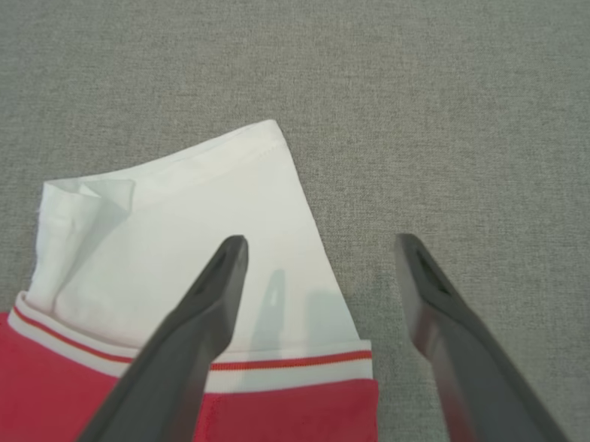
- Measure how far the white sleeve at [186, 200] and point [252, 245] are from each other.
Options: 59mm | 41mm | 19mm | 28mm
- 41mm
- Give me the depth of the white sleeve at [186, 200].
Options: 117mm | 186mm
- 186mm
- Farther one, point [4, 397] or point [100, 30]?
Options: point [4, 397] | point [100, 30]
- point [100, 30]
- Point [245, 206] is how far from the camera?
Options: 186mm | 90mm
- 186mm
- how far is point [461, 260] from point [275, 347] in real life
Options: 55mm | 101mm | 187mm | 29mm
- 101mm
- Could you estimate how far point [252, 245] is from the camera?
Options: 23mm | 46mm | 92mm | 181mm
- 181mm
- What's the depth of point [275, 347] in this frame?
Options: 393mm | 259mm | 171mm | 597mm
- 171mm
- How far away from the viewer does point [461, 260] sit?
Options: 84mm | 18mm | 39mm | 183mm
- 183mm
